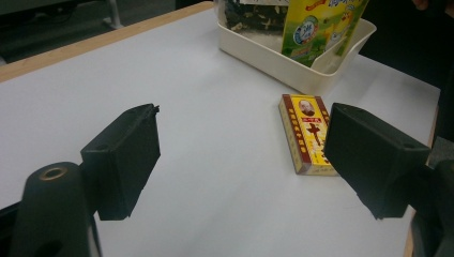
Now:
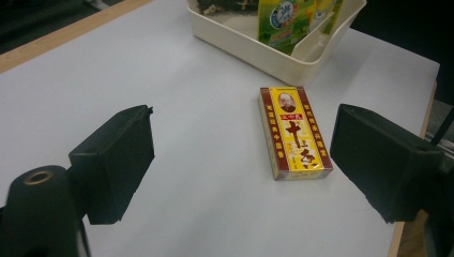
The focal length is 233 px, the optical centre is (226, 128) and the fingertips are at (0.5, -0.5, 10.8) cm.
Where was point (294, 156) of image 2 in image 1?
[315, 151]
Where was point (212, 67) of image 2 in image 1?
[236, 77]
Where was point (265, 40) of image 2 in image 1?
[287, 54]
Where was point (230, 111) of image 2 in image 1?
[254, 114]
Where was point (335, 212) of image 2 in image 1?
[353, 206]
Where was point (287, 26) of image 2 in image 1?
[307, 43]
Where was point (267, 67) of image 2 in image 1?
[287, 79]
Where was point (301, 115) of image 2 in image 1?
[320, 119]
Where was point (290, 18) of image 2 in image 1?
[311, 36]
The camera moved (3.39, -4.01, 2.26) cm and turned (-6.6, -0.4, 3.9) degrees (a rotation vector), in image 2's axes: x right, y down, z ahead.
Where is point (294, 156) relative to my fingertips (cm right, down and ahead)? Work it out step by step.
In image 1: (315, 151)
Lens distortion: small
Corrected for the turn = (315, 151) rotated by (6.6, 0.4, -3.9) degrees = (317, 118)
Disparity in y = 118 − 156 = -38 px
Pixels from centre = 118 − 128 = -10 px
Depth = (focal length × move down − pixels from centre × move ahead) ÷ disparity = (233 × (-4.01) − (-10) × 2.26) ÷ (-38) = (-934.33 − (-22.6)) ÷ (-38) = -911.73 ÷ (-38) = 24.0 cm
Right of the camera = (x − centre x) × depth ÷ focal length = (294 − 226) × 24.0 ÷ 233 = 7.0 cm
Down from the camera = (y − centre y) × depth ÷ focal length = (156 − 128) × 24.0 ÷ 233 = 2.9 cm
From the fingertips = (right, down, depth) − fingertips = (7.0, 2.9, 24.0) − (0.5, -0.5, 10.8) = (6.5, 3.4, 13.2) cm
Between the fingers? no
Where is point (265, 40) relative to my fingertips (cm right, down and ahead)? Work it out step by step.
In image 1: (287, 54)
Lens distortion: small
Corrected for the turn = (287, 54) rotated by (6.6, 0.4, -3.9) degrees = (285, 19)
Disparity in y = 19 − 40 = -21 px
Pixels from centre = 19 − 128 = -109 px
Depth = (focal length × move down − pixels from centre × move ahead) ÷ disparity = (233 × (-4.01) − (-109) × 2.26) ÷ (-21) = (-934.33 − (-246.34)) ÷ (-21) = -687.99 ÷ (-21) = 32.8 cm
Right of the camera = (x − centre x) × depth ÷ focal length = (265 − 226) × 32.8 ÷ 233 = 5.5 cm
Down from the camera = (y − centre y) × depth ÷ focal length = (40 − 128) × 32.8 ÷ 233 = -12.4 cm
From the fingertips = (right, down, depth) − fingertips = (5.5, -12.4, 32.8) − (0.5, -0.5, 10.8) = (5.0, -11.9, 22.0) cm
Between the fingers? no
